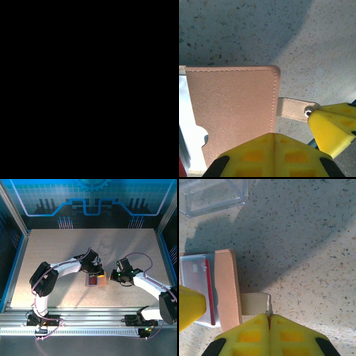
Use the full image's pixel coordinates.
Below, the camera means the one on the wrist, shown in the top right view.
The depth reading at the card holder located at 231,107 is 101 mm.
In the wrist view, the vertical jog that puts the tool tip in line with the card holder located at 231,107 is 15 mm up.
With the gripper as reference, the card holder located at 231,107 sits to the left.
